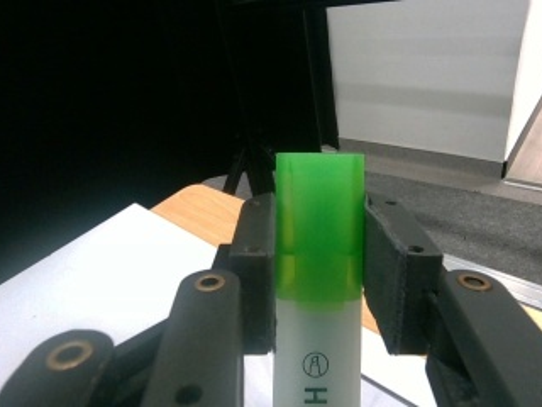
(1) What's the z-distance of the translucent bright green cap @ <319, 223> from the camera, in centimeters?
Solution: 9.1 cm
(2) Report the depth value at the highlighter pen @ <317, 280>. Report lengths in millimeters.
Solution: 91 mm
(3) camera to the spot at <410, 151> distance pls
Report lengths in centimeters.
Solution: 166.5 cm
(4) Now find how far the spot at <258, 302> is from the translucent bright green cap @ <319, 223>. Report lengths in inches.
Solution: 1.0 in
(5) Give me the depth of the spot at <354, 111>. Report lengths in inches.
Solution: 69.3 in
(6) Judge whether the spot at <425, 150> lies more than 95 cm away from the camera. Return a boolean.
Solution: true
